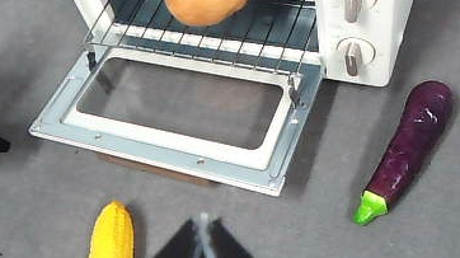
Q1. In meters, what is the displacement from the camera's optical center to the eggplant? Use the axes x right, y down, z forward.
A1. 0.215, -0.017, 0.555

